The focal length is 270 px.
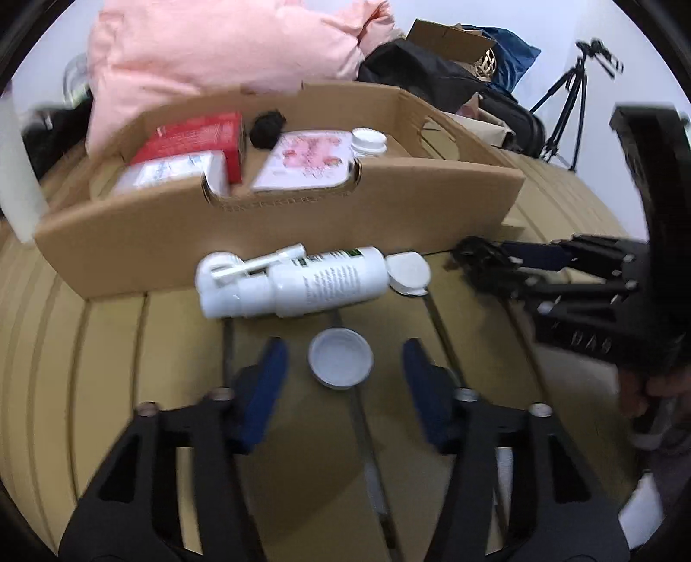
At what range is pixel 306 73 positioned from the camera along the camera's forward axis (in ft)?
0.798

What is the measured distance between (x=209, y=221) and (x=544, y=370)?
0.689ft

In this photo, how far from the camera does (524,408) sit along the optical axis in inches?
4.43

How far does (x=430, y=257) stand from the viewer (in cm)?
17.5

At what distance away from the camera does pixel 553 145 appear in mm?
738

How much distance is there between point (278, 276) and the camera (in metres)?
0.119

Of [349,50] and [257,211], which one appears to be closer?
[257,211]

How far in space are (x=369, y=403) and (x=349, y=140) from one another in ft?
0.701

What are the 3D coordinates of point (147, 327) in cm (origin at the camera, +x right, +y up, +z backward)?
(-11.1, -2.9, -11.9)

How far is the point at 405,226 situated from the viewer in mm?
143

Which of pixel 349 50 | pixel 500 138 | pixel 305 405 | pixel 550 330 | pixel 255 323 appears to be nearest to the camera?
pixel 550 330

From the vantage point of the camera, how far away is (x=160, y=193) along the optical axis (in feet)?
0.287

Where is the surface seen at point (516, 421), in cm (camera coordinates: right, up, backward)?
(5.4, -4.6, -6.1)

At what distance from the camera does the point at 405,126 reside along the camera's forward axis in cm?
26.3

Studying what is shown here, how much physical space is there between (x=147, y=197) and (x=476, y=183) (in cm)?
16.4

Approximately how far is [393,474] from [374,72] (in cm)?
46.6

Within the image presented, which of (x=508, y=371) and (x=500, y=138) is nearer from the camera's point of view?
(x=508, y=371)
